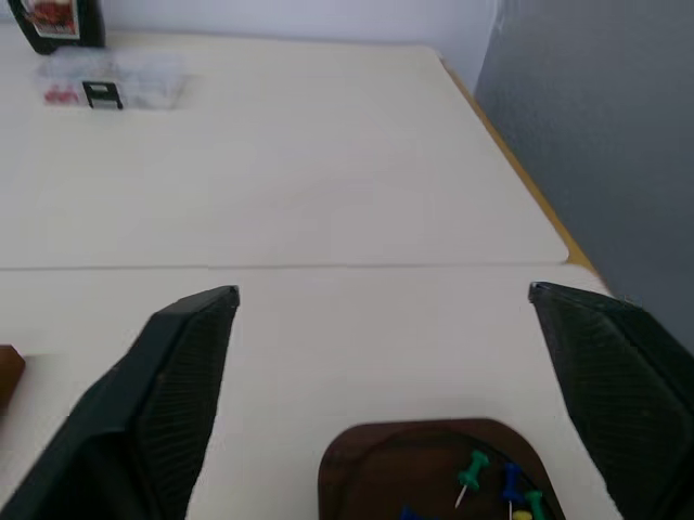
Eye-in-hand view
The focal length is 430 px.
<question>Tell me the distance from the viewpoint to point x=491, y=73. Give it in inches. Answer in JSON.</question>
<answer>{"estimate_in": 23.1}</answer>
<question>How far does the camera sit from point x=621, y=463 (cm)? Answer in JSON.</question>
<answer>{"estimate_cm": 6.9}</answer>
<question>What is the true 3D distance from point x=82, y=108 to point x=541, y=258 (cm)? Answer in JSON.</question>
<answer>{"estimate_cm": 40.5}</answer>
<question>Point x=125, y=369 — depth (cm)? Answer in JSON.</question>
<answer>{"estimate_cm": 6.3}</answer>
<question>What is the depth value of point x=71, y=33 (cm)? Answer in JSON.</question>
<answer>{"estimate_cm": 42.0}</answer>
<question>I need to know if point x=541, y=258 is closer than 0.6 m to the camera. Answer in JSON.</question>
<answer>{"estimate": true}</answer>
